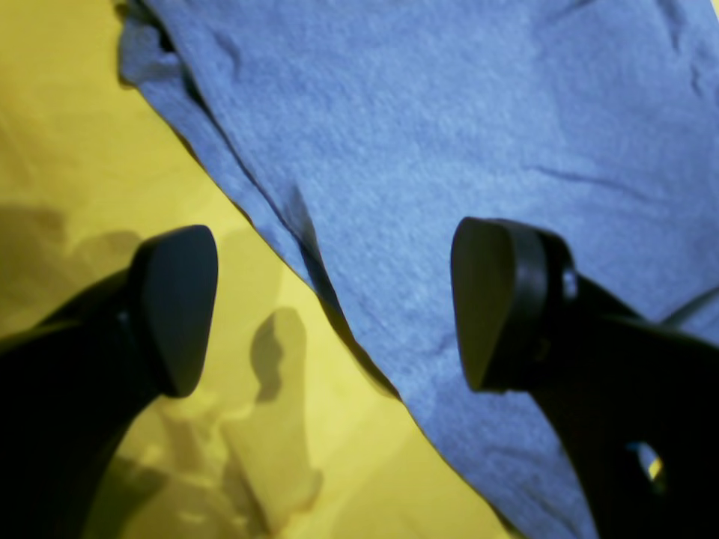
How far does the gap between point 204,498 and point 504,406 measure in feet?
0.55

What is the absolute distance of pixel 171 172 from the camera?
0.19 meters

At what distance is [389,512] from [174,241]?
7.38 inches

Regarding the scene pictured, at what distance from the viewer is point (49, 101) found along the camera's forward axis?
0.17m

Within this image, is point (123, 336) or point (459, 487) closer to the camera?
point (123, 336)

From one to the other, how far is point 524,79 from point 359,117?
0.454 ft

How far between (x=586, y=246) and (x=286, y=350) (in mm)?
227

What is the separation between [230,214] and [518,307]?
0.505ft

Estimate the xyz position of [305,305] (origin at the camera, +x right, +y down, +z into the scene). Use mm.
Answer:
(-27, 18, 200)

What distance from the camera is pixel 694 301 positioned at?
1.081 feet

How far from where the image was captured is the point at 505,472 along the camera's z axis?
0.766ft

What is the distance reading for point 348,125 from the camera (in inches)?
8.51

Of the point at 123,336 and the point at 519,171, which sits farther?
the point at 519,171

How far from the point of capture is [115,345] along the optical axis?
0.220ft

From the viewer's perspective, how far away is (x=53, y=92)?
0.570 feet

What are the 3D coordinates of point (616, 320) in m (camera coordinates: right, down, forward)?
(0.040, 0.008, 0.064)

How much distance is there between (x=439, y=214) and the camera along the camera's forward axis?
23.7cm

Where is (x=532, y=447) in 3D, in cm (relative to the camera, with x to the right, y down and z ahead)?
(10.3, 10.6, 24.4)

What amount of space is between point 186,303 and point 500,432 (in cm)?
21.2

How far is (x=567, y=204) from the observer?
0.950 ft

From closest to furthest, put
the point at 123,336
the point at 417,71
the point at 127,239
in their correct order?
the point at 123,336 → the point at 127,239 → the point at 417,71

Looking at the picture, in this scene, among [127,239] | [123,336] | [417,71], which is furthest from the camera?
[417,71]

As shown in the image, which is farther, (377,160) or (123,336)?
(377,160)
